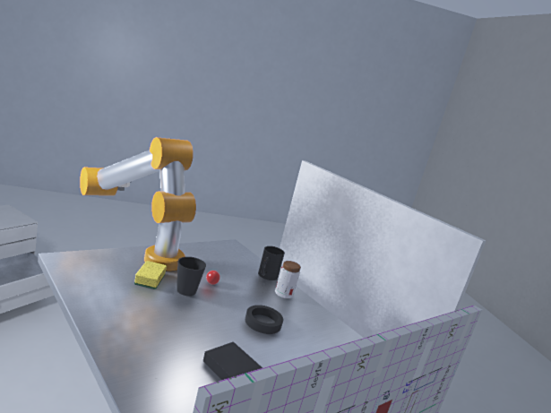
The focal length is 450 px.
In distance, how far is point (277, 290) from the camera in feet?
4.66

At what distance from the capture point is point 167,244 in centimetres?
139.0

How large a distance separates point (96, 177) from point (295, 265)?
0.74 m

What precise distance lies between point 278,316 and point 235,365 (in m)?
0.28

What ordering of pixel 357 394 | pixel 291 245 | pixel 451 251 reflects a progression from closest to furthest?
pixel 357 394 < pixel 451 251 < pixel 291 245

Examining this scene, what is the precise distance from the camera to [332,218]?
5.724ft

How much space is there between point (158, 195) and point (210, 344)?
49.4 centimetres

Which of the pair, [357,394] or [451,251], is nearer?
[357,394]

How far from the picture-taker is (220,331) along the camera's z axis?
116.4cm

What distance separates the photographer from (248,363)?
3.371ft

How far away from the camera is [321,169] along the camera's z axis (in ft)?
5.86

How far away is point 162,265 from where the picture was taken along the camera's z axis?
4.442 feet

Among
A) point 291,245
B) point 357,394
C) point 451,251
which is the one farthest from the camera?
point 291,245

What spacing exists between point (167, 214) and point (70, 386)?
1.26m

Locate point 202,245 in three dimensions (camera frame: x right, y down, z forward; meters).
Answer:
(-0.267, 0.145, 1.645)

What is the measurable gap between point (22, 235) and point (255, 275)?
1668 mm

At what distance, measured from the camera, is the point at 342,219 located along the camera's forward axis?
1.71 meters

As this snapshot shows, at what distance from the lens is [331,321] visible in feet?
4.46

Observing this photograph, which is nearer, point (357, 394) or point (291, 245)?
point (357, 394)

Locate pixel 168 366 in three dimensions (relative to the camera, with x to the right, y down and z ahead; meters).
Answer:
(-0.236, 0.356, 0.988)

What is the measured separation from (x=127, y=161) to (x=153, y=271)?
15.33 inches

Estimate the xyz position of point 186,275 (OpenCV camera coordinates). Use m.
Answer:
(-0.250, 0.195, 1.258)
